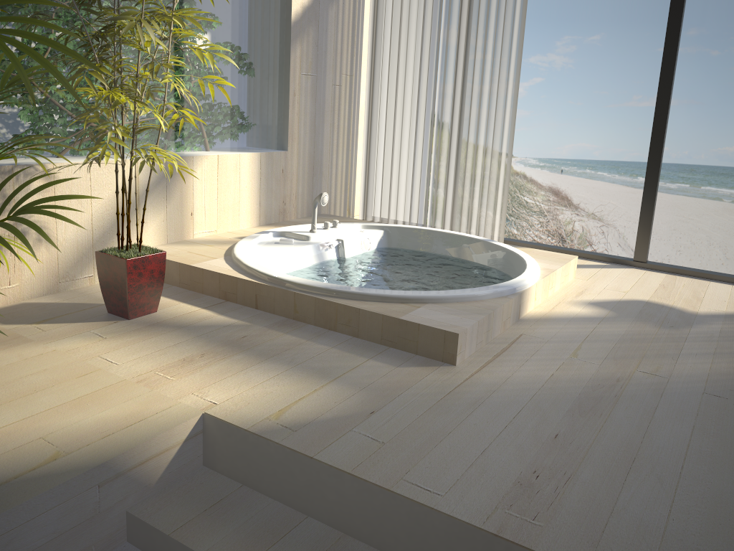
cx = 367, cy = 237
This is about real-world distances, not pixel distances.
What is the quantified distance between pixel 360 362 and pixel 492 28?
2.76 m

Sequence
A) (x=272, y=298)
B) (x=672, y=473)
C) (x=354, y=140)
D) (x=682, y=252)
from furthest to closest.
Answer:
(x=682, y=252) > (x=354, y=140) > (x=272, y=298) > (x=672, y=473)

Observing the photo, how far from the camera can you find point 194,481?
183cm

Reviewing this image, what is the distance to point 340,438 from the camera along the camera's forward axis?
1774 mm

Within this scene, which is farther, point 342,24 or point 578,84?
point 578,84

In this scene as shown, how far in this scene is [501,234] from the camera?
172 inches

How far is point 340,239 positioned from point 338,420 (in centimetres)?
197

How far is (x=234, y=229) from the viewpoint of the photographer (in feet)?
12.6

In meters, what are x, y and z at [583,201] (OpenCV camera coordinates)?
(4.68, -0.78, 13.74)

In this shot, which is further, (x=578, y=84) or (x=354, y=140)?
(x=578, y=84)

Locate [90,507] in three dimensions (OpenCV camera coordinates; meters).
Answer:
(-0.69, 0.68, 1.59)

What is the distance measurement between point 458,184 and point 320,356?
2.43m

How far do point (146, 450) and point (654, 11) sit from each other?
13.7 m

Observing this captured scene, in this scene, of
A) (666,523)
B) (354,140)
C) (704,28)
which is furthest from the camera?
(704,28)

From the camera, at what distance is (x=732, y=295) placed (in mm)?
3476

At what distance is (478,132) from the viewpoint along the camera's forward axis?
4.30m

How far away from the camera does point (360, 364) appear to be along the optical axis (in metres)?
2.28

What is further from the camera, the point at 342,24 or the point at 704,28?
the point at 704,28

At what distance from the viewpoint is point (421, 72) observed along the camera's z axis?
14.7ft

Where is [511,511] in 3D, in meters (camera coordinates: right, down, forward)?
(0.34, 0.64, 1.49)

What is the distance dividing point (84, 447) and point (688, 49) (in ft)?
44.9

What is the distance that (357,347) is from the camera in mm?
2442

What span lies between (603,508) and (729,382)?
109 cm
